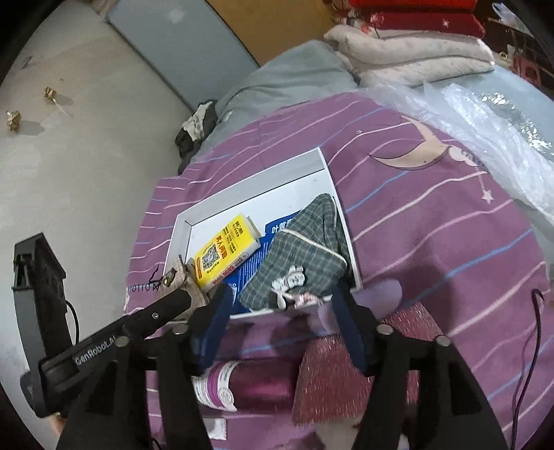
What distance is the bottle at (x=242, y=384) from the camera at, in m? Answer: 0.136 m.
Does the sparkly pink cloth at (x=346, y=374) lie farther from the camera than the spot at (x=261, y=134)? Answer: No.
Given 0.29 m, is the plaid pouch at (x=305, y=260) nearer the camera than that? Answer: Yes.
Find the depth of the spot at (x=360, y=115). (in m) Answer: 0.262 m.
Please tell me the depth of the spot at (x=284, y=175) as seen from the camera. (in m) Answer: 0.288 m.
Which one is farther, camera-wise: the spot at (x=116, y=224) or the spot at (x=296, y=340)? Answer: The spot at (x=116, y=224).
